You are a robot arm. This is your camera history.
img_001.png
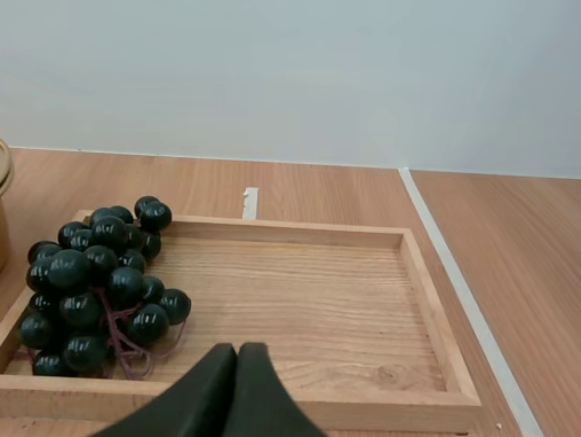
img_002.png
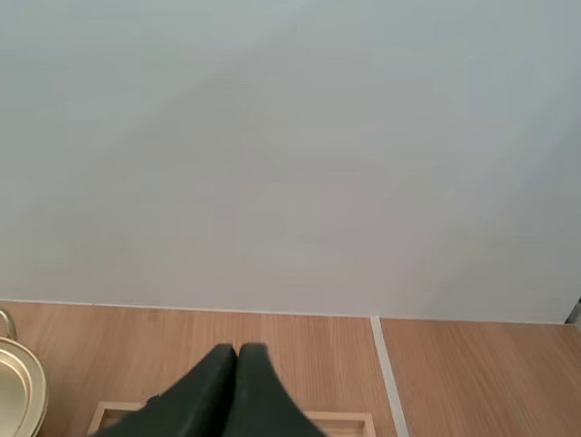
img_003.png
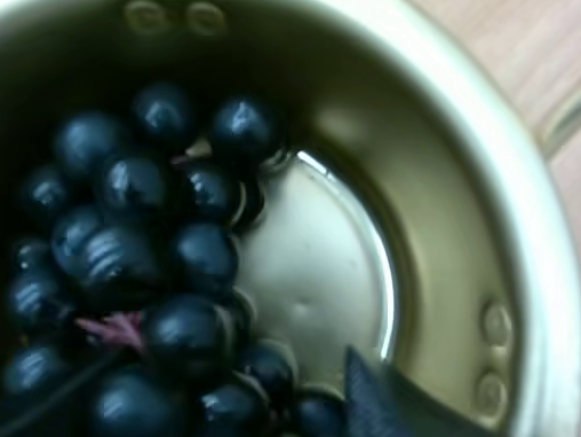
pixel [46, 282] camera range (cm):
11
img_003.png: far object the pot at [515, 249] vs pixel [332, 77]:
pixel [332, 77]
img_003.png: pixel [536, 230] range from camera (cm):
8
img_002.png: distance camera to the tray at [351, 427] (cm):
41
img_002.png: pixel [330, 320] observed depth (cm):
55
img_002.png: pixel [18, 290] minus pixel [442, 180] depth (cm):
7
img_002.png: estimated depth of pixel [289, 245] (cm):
50
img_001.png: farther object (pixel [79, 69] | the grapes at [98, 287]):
pixel [79, 69]
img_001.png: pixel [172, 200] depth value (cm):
41
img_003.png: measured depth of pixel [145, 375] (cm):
9
